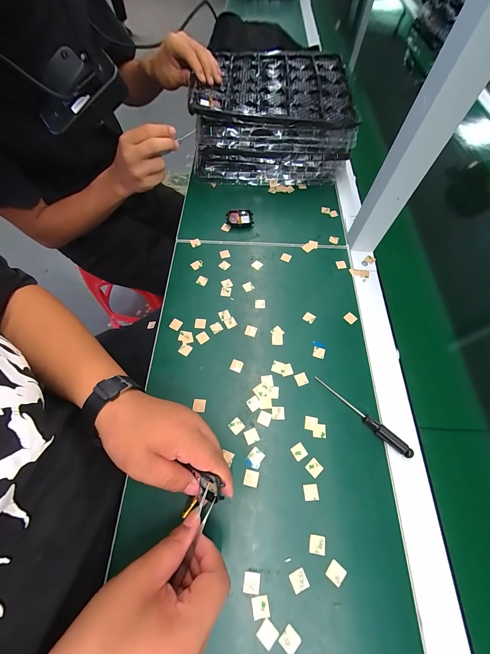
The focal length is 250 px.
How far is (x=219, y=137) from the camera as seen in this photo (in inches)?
17.60

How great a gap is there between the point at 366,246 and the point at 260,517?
1.359 ft

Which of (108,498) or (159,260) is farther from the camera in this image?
(159,260)

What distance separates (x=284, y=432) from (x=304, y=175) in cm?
46.8

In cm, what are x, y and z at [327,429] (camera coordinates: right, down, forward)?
(10.1, 12.5, 30.9)

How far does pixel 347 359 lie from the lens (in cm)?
34.9

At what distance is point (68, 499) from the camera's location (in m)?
0.23

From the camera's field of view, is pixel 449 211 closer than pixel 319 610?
No

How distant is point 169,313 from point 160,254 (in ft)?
1.20

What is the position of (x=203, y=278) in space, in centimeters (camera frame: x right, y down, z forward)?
(-6.7, -7.7, 40.6)

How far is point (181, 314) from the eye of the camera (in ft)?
1.24

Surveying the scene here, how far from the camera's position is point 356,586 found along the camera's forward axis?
24.5 cm

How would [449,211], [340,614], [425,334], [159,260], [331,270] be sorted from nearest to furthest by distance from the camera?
[340,614], [331,270], [159,260], [425,334], [449,211]

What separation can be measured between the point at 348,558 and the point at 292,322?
0.884ft

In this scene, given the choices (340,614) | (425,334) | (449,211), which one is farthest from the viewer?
(449,211)

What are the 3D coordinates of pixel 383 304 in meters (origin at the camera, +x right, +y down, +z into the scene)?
(0.218, -0.036, 0.398)

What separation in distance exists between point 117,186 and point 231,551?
59.3cm

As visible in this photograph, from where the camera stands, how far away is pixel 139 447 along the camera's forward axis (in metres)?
0.23

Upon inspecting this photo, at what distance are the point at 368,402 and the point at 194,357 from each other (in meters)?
0.23

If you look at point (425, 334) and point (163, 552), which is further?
point (425, 334)

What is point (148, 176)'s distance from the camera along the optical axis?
44.5cm

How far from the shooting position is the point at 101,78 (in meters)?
0.28

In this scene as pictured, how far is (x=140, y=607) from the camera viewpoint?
0.18 meters
